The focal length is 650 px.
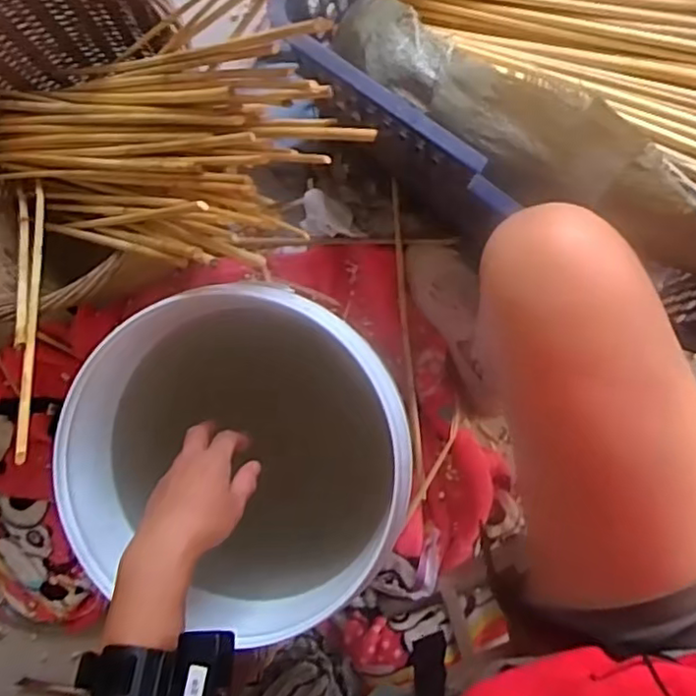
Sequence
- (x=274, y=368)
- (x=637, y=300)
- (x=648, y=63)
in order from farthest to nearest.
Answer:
(x=274, y=368) → (x=648, y=63) → (x=637, y=300)

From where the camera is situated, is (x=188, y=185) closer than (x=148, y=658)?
No

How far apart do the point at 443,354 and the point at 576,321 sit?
1.407ft

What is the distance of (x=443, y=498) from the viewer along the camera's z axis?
80.1 centimetres

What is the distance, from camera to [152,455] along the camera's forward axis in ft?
2.375

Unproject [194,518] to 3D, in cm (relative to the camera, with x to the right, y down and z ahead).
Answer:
(-11.3, 12.6, 48.0)

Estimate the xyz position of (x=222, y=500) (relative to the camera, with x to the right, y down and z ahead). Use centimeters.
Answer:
(-9.9, 12.1, 51.4)

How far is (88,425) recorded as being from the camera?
57.2cm

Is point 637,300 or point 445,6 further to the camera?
point 445,6

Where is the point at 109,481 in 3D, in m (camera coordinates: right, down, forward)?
(-0.222, 0.124, 0.607)

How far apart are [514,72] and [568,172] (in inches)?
3.73

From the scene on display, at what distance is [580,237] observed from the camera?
1.231 ft

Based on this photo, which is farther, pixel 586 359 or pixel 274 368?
pixel 274 368

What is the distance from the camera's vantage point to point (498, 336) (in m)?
0.405

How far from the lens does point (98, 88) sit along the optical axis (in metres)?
0.702

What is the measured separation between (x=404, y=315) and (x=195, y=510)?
41.0 cm

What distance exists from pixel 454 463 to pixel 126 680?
0.470 m

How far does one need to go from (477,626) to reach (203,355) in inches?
18.43

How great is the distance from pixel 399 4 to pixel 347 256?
294 millimetres

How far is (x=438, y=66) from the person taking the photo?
59.5 cm

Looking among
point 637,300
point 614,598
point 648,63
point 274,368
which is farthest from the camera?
point 274,368

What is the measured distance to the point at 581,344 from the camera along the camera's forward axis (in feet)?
1.223

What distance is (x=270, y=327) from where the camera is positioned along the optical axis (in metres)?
0.779
